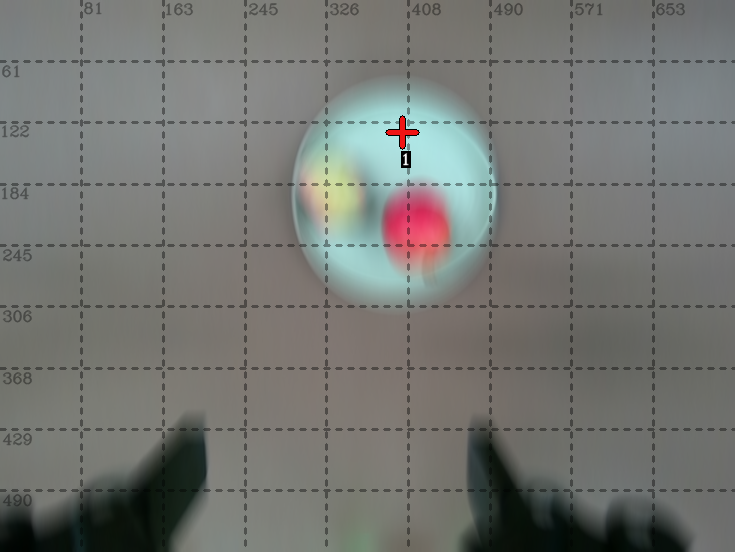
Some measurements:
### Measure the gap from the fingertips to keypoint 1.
~40.2 cm

